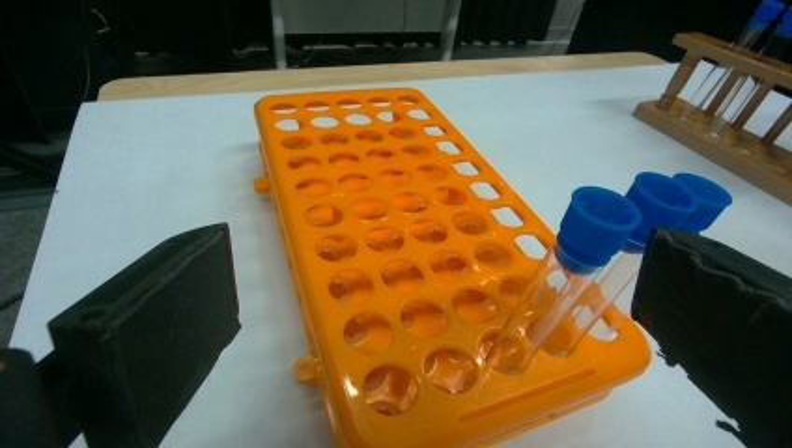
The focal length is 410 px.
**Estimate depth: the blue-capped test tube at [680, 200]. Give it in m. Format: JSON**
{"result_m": 0.109}

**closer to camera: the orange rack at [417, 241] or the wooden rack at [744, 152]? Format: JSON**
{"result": "orange rack"}

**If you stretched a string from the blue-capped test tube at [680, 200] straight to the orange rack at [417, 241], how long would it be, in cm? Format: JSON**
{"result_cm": 10.4}

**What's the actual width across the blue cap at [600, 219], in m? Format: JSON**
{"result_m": 0.015}

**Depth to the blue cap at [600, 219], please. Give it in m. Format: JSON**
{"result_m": 0.101}

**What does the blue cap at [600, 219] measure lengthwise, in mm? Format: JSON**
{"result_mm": 22}

